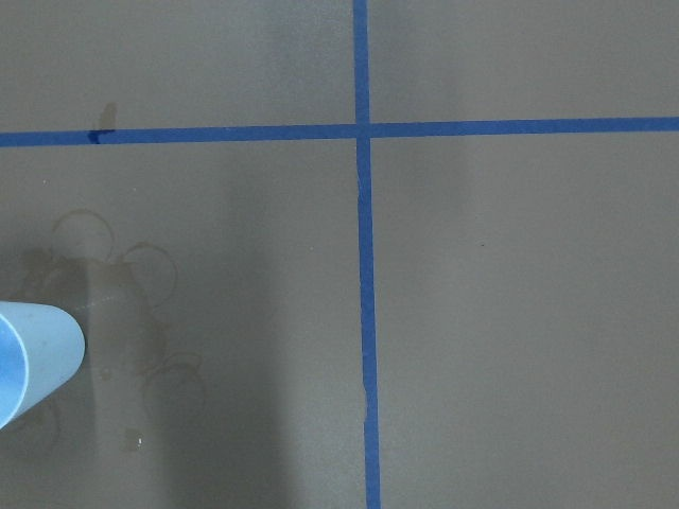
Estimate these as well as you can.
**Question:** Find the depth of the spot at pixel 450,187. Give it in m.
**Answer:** 0.347 m

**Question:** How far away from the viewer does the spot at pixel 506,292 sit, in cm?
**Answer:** 34.7 cm

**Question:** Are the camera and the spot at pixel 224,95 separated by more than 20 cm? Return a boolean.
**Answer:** true

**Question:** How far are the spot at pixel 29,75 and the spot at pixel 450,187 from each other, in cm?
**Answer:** 30.7 cm

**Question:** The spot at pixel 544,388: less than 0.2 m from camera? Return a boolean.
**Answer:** false

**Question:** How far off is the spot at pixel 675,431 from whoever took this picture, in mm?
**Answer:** 348 mm

